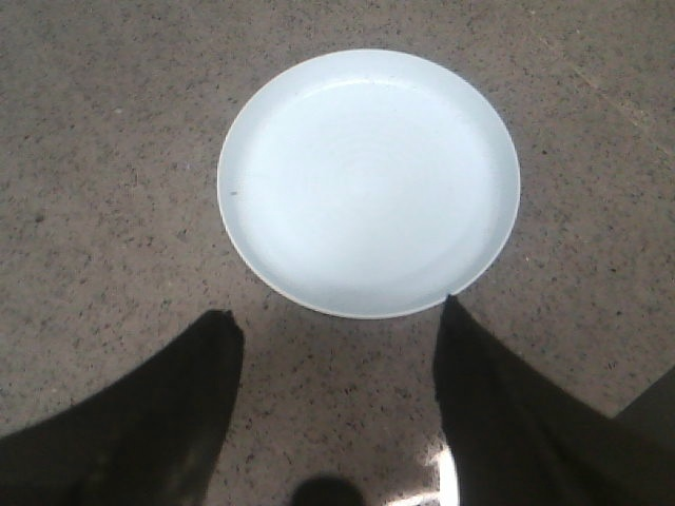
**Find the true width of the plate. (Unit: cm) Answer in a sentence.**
It measures about 18.4cm.

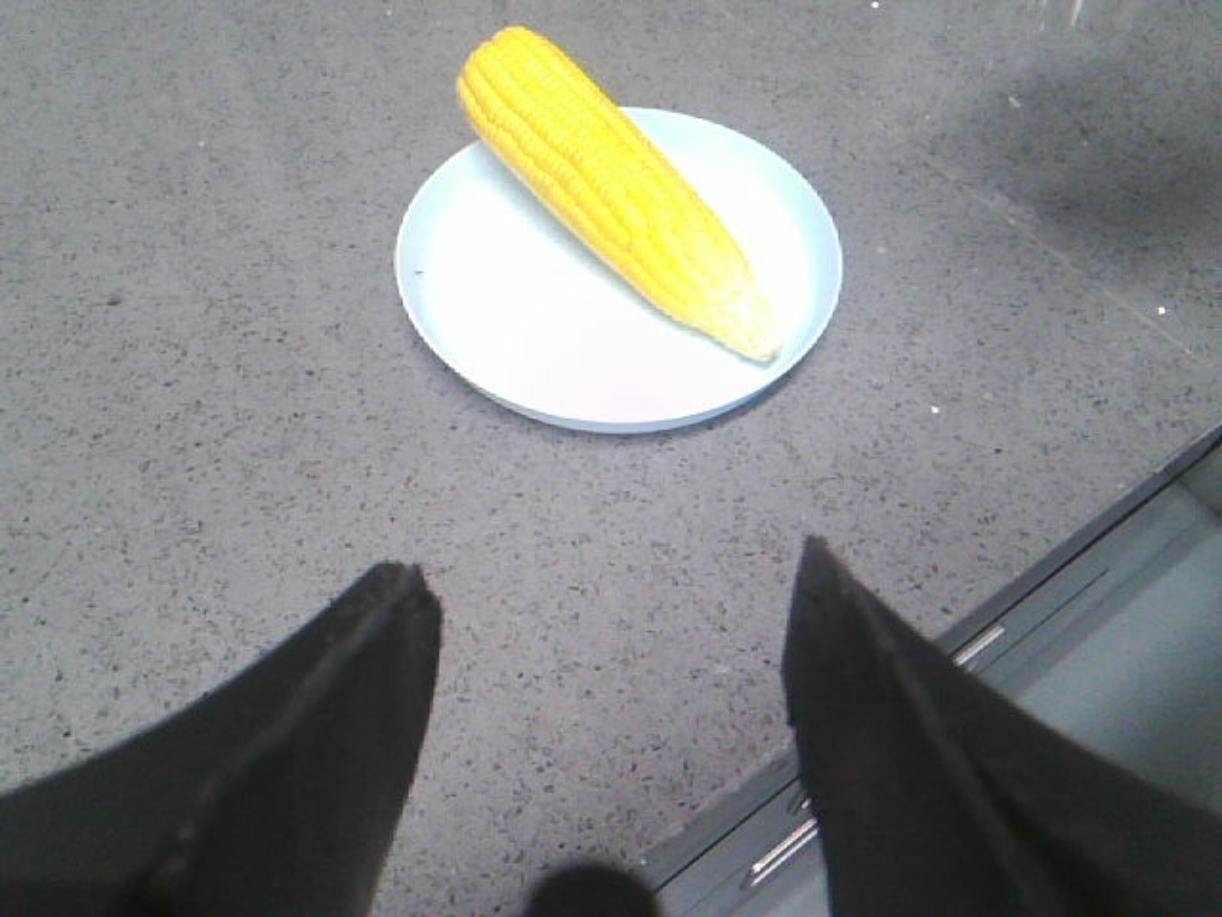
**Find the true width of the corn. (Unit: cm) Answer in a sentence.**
It measures about 4.7cm.

